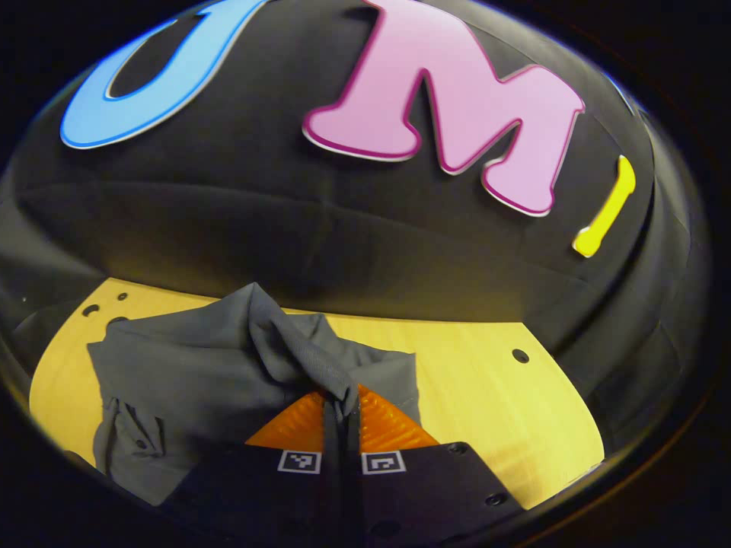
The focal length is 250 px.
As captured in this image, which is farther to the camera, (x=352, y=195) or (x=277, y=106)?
(x=352, y=195)

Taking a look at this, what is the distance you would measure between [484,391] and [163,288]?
0.646 meters

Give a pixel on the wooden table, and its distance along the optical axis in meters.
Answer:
(504, 396), 0.352 meters

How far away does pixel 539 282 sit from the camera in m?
0.449

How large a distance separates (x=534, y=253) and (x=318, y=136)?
0.404 metres

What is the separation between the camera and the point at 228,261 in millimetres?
310

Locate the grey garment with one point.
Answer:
[215, 373]

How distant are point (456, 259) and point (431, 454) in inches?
12.94

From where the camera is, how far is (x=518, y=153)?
21.0 centimetres

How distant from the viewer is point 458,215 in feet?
0.945

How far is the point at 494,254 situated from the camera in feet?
1.157

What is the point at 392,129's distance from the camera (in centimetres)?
19.7

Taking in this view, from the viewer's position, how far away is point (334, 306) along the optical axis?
425mm

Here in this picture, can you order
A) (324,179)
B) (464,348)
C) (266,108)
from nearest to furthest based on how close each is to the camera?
1. (266,108)
2. (324,179)
3. (464,348)

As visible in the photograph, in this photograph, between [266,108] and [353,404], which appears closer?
[353,404]

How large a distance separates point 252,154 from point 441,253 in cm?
28.2

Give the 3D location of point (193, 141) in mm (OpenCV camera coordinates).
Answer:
(-174, -161, 169)

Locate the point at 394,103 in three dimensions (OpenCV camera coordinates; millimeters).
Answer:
(32, -182, 175)

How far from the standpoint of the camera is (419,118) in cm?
18.9
